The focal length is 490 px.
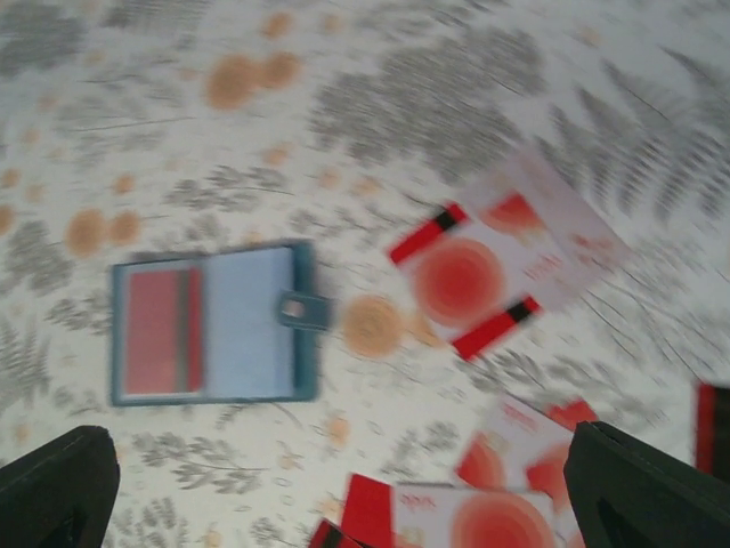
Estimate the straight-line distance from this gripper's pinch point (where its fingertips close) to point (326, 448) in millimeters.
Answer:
221

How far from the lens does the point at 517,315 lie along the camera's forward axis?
28.4cm

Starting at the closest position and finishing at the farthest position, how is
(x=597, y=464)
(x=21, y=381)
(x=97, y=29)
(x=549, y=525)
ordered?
1. (x=597, y=464)
2. (x=549, y=525)
3. (x=21, y=381)
4. (x=97, y=29)

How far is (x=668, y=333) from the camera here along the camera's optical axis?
262mm

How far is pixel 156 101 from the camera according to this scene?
392 millimetres

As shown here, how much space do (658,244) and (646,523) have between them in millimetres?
232

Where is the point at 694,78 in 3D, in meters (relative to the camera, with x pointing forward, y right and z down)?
(0.280, 0.181, -0.108)

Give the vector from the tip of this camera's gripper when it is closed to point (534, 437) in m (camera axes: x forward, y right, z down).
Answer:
(0.174, 0.095, 0.054)

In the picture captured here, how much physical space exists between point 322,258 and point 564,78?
0.18 m

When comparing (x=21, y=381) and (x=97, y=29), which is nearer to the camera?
(x=21, y=381)

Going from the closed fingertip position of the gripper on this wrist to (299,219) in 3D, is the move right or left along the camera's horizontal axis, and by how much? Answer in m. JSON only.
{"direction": "left", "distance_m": 0.042}

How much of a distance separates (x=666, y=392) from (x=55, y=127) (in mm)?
502

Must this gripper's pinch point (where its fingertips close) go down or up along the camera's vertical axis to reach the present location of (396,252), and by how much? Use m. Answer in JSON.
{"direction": "up", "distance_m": 0.048}

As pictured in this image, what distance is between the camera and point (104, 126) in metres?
0.41

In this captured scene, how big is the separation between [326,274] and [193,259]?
0.328ft

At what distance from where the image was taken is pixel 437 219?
307 mm

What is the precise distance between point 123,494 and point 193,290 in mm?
157

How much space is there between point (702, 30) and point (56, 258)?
0.48 metres

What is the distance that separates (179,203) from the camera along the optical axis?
0.37m

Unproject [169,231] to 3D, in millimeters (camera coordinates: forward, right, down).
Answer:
(366, -150, -33)

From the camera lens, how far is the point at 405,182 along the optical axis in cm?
31.8

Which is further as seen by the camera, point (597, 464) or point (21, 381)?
point (21, 381)

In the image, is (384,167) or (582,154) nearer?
(582,154)

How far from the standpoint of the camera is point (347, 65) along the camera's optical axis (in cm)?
34.5

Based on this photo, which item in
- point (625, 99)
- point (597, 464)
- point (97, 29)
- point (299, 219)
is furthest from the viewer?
point (97, 29)

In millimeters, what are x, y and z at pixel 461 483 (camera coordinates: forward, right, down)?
(277, 54, 118)

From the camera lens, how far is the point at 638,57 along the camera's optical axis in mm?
290
